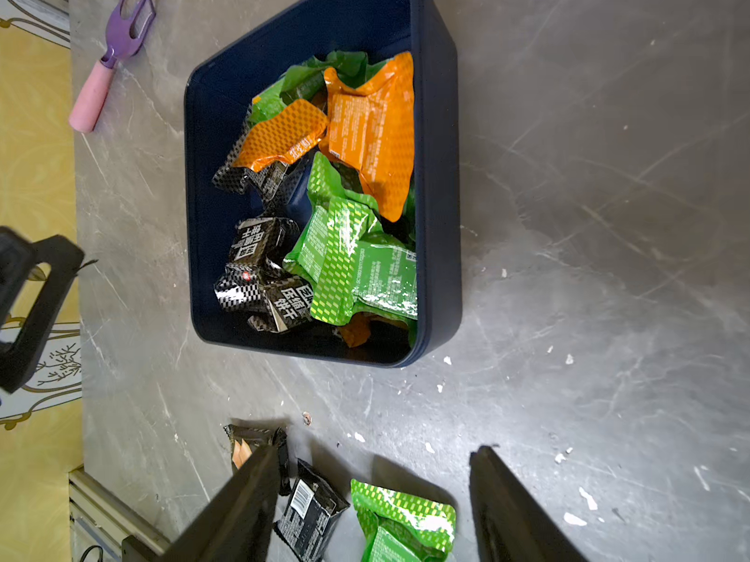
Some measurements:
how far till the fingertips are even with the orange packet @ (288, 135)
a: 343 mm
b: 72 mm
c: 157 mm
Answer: c
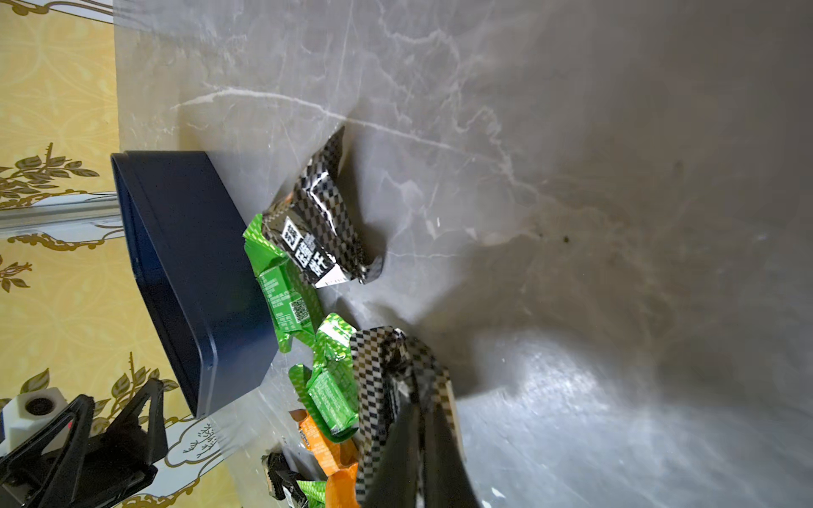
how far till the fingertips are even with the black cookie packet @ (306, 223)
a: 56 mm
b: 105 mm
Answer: a
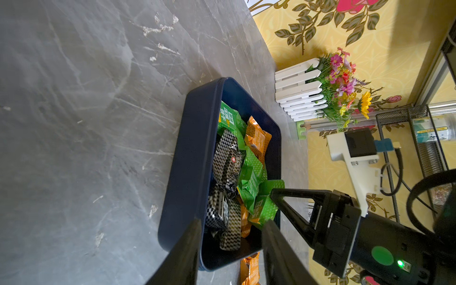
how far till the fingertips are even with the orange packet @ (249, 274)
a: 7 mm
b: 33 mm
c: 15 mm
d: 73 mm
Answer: d
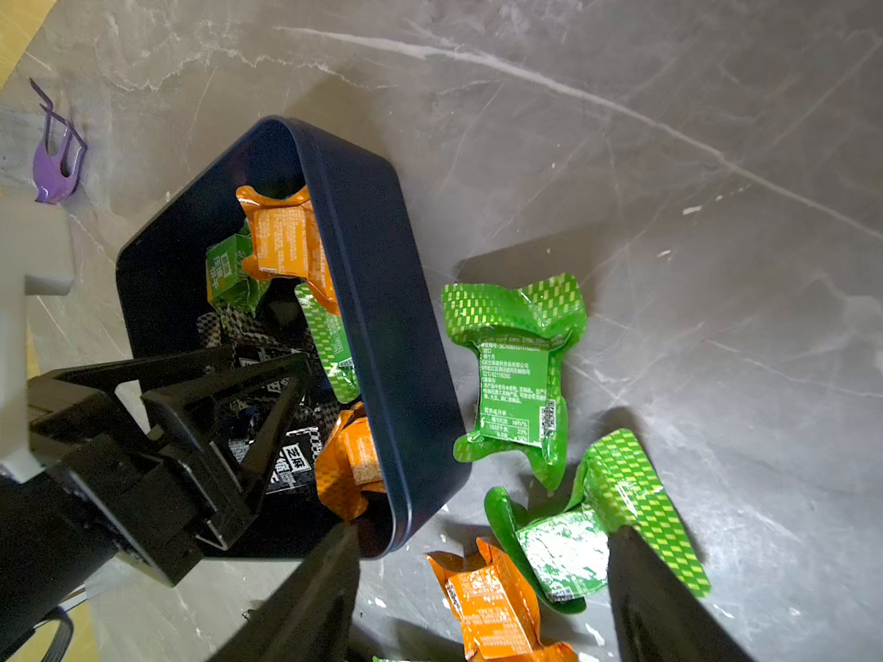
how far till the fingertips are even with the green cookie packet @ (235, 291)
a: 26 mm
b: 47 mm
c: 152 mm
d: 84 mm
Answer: c
